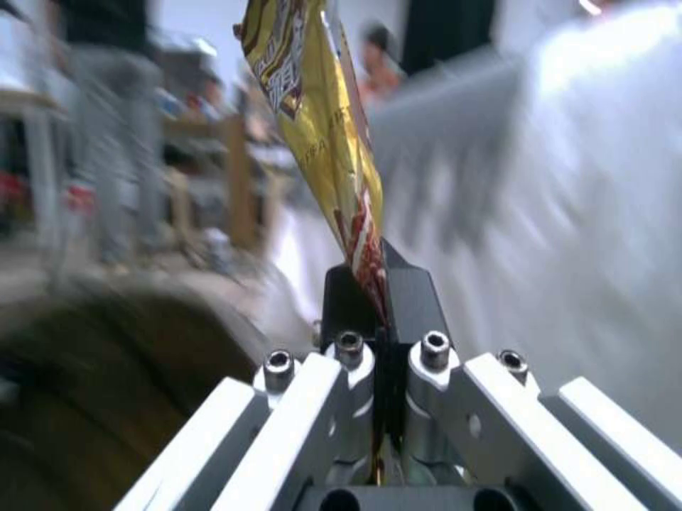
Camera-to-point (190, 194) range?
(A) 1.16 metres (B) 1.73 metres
B

